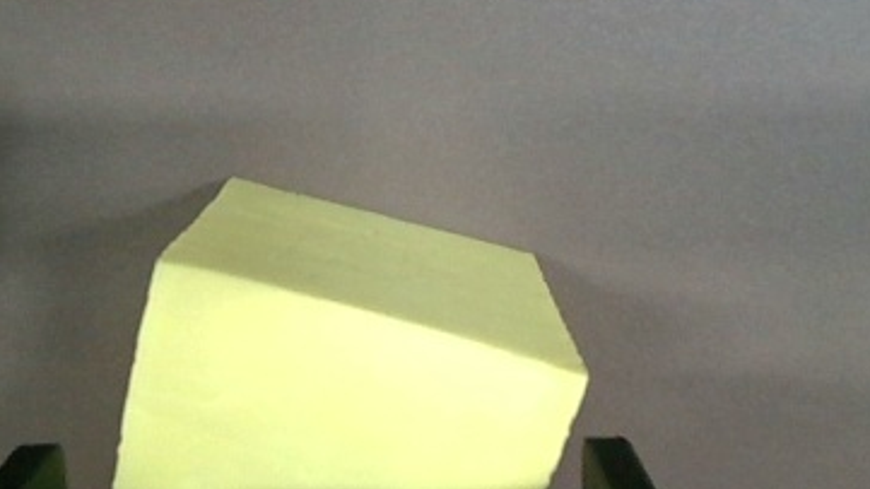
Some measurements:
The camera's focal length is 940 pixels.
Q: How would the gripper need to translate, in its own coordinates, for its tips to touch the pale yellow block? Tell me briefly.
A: About 0.3 centimeters right, 1.8 centimeters up and 3.1 centimeters back.
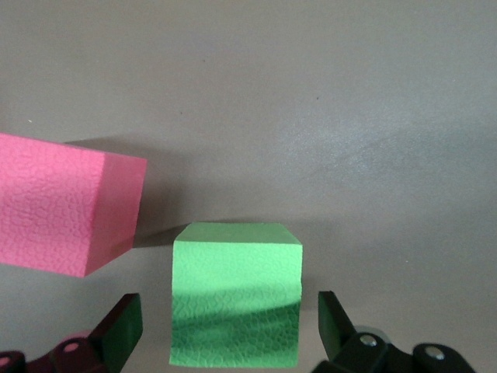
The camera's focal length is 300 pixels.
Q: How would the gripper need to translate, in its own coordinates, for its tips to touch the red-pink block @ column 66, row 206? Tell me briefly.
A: About 7.5 centimeters left, 5.4 centimeters up and 1.8 centimeters back.
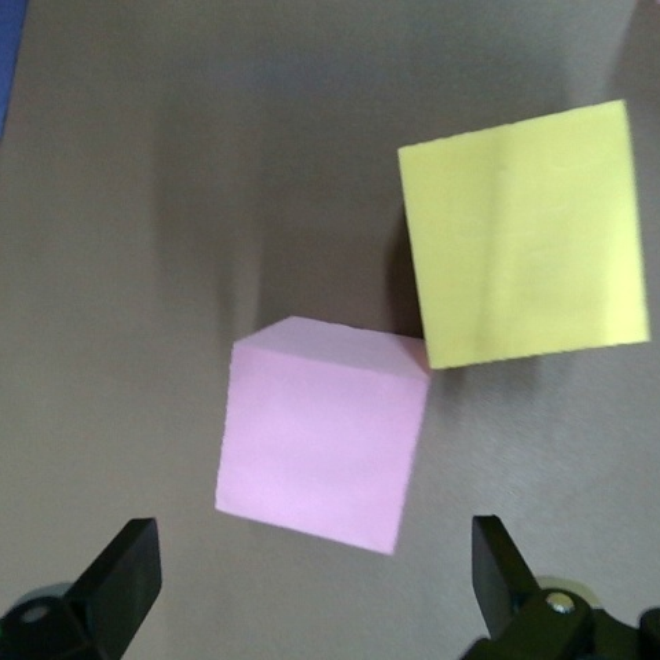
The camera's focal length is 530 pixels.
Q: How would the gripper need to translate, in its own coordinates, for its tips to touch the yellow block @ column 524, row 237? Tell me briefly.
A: About 5.7 centimeters right, 8.7 centimeters up and 1.2 centimeters back.
